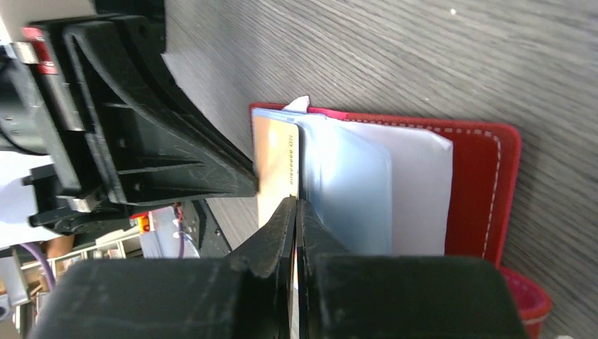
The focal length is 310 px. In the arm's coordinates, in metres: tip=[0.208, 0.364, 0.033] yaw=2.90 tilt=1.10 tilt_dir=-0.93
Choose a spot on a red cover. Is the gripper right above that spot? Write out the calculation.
Red cover: at (486, 141)
Spot straight below the gripper: (321, 198)
Gap right in the image ~ 0.075 m
Gap up in the image ~ 0.041 m
Image right, in the arm's axes = (cos(yaw), sin(yaw)) = (cos(2.90), sin(2.90)) = (-0.971, 0.239)
Image up, in the arm's axes = (-sin(yaw), cos(yaw)) = (-0.239, -0.971)
Move = gap right * image right + gap up * image up = 0.075 * (-0.971, 0.239) + 0.041 * (-0.239, -0.971) = (-0.083, -0.022) m
Goal = tip + move = (0.208, 0.364) + (-0.083, -0.022) = (0.125, 0.342) m
Length of the move = sqrt((-0.083)**2 + (-0.022)**2) = 0.086 m
Lined up (within 0.02 m)? 0.086 >= 0.02, so no
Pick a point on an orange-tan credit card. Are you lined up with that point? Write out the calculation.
Orange-tan credit card: at (275, 133)
Spot straight below the gripper: (321, 198)
Gap right in the image ~ -0.032 m
Gap up in the image ~ 0.030 m
Image right, in the arm's axes = (cos(yaw), sin(yaw)) = (cos(2.90), sin(2.90)) = (-0.971, 0.239)
Image up, in the arm's axes = (-sin(yaw), cos(yaw)) = (-0.239, -0.971)
Move = gap right * image right + gap up * image up = -0.032 * (-0.971, 0.239) + 0.030 * (-0.239, -0.971) = (0.024, -0.037) m
Goal = tip + move = (0.208, 0.364) + (0.024, -0.037) = (0.232, 0.327) m
Length of the move = sqrt(0.024**2 + (-0.037)**2) = 0.044 m
Lined up (within 0.02 m)? 0.044 >= 0.02, so no
